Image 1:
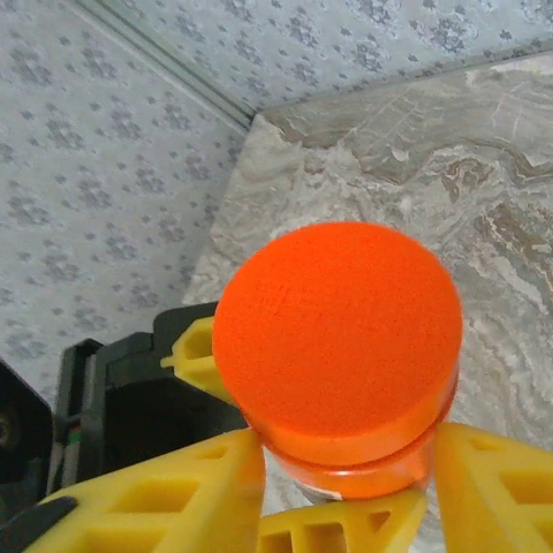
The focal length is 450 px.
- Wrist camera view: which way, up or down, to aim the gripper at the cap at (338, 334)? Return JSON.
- {"result": "up"}
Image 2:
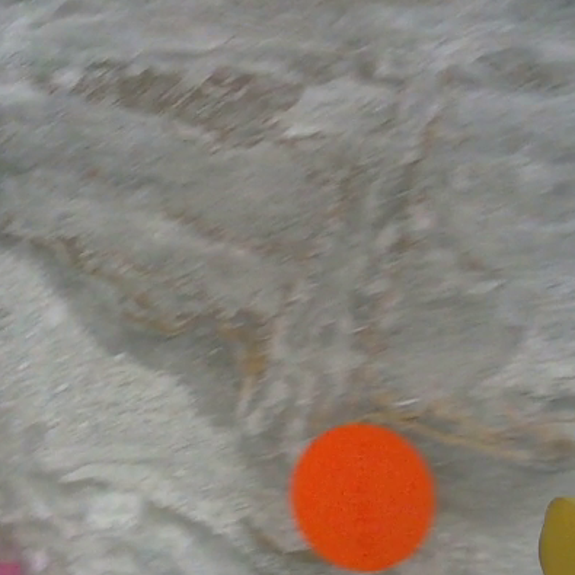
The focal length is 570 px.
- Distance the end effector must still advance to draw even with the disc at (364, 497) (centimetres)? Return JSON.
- {"result_cm": 8.3}
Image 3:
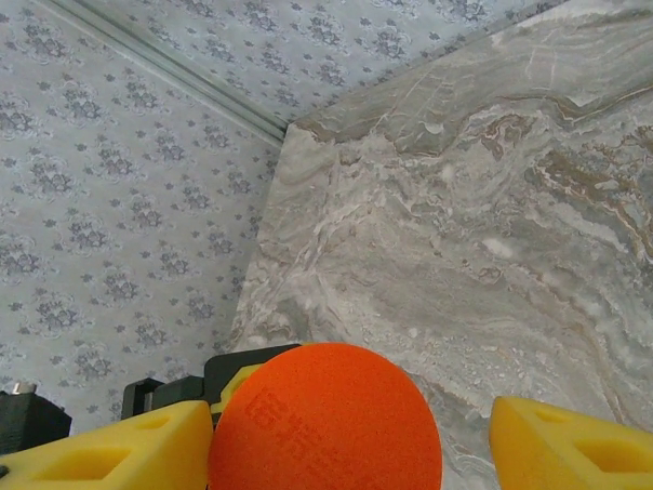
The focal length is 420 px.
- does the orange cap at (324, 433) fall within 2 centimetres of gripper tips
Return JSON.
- {"result": true}
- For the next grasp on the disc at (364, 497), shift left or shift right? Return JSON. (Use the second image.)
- {"result": "right"}
